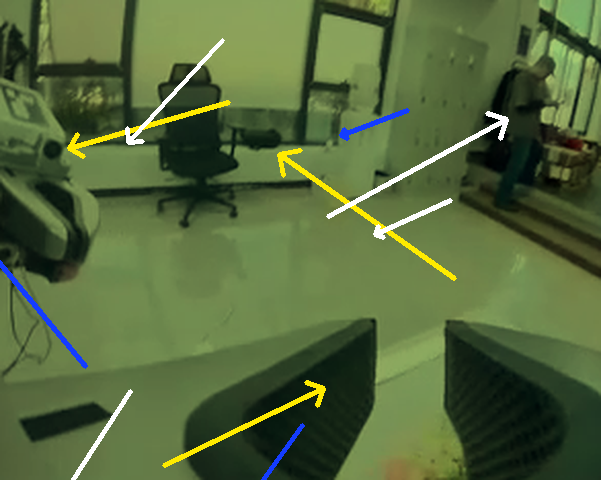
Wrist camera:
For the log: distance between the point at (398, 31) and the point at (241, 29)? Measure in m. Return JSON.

{"answer_m": 1.67}

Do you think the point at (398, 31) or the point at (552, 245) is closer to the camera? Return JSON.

{"answer": "point at (552, 245)"}

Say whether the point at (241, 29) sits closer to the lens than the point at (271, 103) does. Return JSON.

{"answer": true}

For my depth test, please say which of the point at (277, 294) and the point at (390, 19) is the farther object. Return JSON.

{"answer": "point at (390, 19)"}

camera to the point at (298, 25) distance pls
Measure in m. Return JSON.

{"answer_m": 2.69}

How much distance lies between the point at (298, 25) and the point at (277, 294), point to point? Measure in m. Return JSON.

{"answer_m": 2.57}

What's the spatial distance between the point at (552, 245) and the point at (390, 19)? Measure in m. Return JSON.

{"answer_m": 2.94}

